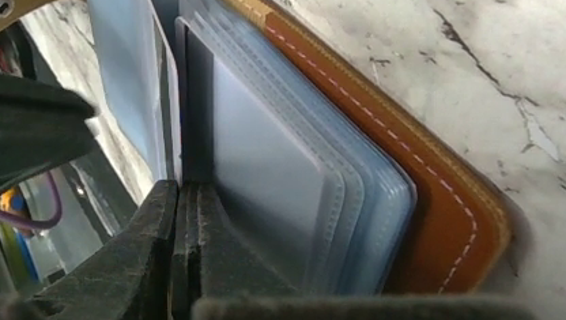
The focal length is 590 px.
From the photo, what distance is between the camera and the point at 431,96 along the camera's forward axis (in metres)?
0.091

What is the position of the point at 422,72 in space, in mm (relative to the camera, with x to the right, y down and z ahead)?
(21, -13, 91)

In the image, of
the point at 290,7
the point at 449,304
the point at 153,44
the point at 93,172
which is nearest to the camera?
the point at 449,304

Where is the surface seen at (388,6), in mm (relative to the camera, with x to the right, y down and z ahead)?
(16, -23, 91)

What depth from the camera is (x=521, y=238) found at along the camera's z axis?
0.292ft

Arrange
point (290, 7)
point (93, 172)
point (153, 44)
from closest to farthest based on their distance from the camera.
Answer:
point (290, 7), point (153, 44), point (93, 172)

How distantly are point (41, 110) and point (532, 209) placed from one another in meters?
0.125

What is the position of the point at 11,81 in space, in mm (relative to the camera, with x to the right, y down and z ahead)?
(-76, -22, 156)

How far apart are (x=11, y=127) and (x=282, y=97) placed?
0.272ft

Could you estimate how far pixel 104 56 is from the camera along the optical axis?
0.631 feet

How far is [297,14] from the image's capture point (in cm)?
11.1

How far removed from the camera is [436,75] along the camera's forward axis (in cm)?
8.9

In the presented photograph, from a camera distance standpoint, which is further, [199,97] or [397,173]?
[199,97]

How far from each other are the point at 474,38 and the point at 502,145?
0.60 inches

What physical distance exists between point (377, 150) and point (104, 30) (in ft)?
0.379

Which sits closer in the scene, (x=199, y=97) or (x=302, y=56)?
(x=302, y=56)

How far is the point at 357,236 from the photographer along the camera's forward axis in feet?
0.343

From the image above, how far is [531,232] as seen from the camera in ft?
0.285

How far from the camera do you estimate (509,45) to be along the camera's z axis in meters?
0.077

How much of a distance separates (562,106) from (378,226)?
3.6 centimetres

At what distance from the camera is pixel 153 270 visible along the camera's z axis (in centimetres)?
8.8

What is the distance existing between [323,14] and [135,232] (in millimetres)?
51
